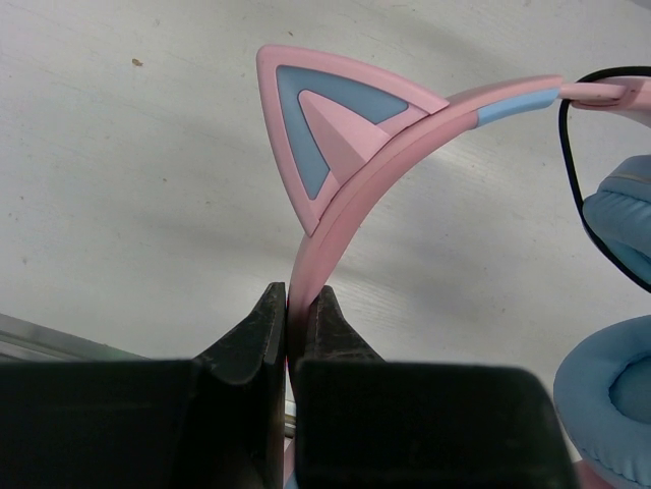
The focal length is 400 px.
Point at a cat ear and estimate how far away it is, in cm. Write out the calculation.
Pixel: (333, 109)
Opposite edges: (263, 47), (369, 159)
Span in pixels = sqrt((369 - 263)**2 + (159 - 47)**2) = 154 px
True span ~ 4.1 cm
Distance = focal length * true span / span in pixels = 400 * 4.1 / 154 = 10.6 cm
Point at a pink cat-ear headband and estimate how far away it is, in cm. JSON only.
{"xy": [351, 124], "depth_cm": 10.8}
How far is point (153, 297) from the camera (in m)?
0.304
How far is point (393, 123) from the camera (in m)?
0.108
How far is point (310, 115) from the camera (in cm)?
10.8
